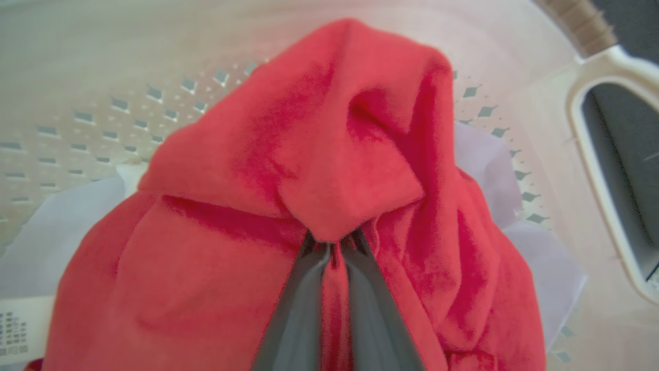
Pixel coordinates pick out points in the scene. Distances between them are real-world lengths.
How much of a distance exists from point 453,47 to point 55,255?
0.357 meters

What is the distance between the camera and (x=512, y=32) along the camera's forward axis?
28.4 centimetres

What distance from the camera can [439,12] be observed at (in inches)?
10.45

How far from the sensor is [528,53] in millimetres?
277

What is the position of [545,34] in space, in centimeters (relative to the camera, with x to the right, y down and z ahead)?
(25.2, -18.8, 27.8)

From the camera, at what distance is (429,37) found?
25.8 cm

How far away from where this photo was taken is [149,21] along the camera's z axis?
190 mm

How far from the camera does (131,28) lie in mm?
186

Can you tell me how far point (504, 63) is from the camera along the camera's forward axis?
274 mm

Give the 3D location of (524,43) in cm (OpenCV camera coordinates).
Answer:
(22.6, -17.7, 27.9)

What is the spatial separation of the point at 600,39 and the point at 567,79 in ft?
0.163

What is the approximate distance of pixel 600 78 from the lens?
0.824 feet

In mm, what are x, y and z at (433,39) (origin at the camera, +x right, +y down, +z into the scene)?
(109, -164, 259)

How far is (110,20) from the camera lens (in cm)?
18.3
